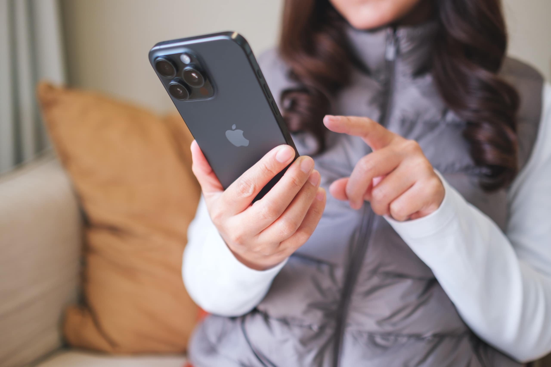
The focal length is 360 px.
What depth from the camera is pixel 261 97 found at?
14.4 inches

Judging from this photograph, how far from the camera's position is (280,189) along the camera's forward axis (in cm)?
37

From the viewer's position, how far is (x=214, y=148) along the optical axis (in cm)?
43

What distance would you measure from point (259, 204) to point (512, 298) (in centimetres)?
43

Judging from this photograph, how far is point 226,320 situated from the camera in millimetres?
623

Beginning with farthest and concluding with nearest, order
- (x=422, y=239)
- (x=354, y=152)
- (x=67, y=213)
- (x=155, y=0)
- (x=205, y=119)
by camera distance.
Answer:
(x=155, y=0) → (x=67, y=213) → (x=354, y=152) → (x=422, y=239) → (x=205, y=119)

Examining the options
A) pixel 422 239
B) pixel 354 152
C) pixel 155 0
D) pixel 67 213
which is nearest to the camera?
pixel 422 239

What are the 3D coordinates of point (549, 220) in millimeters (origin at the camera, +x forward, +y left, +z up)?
(592, -456, -62)

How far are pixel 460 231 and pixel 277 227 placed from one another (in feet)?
0.89

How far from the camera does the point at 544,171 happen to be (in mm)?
615

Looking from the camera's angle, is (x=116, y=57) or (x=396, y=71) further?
(x=116, y=57)

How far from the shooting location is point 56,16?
1097mm

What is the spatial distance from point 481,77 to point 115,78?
1158 millimetres

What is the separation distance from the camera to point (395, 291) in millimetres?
555

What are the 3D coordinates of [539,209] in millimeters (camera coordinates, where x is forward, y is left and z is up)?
(603, -448, -43)

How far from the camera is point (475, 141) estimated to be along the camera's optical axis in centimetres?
61

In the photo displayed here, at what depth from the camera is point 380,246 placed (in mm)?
562

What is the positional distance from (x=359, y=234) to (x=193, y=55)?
0.38 meters

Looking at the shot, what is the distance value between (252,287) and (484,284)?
1.10ft

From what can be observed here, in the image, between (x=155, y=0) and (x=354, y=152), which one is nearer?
(x=354, y=152)

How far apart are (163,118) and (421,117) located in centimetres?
76

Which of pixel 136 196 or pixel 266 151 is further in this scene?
pixel 136 196

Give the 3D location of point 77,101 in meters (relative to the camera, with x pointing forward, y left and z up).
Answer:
(0.94, 0.52, 0.22)
